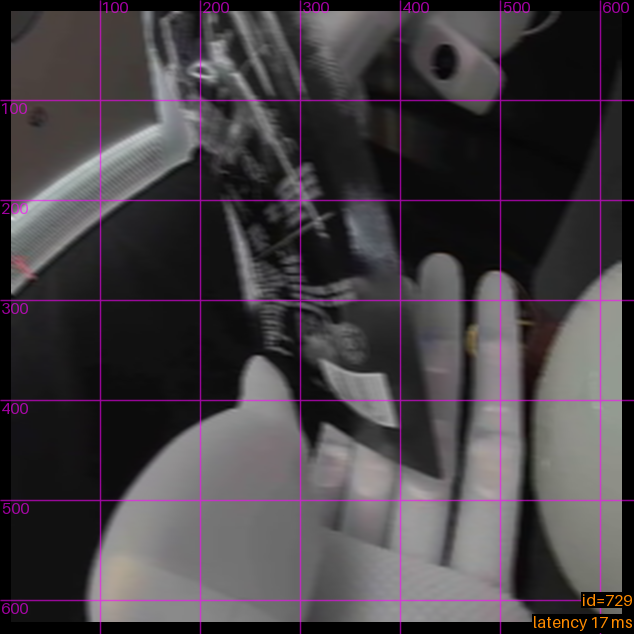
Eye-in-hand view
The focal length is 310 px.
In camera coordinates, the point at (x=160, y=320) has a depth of 33.9 inches.
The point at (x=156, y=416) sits 26.7 inches from the camera.
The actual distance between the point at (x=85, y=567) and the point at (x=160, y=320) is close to 24.0 inches.
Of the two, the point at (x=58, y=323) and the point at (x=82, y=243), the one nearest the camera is the point at (x=58, y=323).
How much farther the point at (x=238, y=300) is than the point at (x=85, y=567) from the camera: 19.3 inches.
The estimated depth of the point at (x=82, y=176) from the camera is 41.6 inches.
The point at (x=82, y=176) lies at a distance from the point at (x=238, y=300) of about 36.5 inches.
